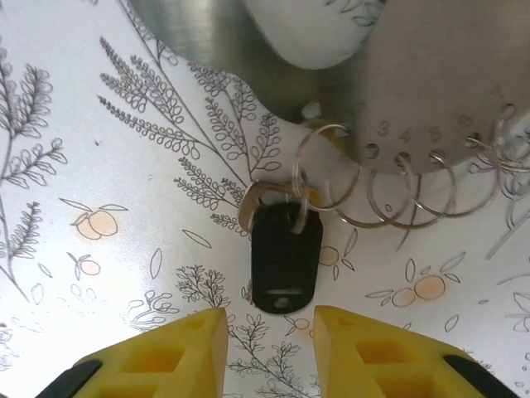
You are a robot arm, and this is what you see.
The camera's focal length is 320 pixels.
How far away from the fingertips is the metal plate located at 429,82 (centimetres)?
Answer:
7.7 centimetres.
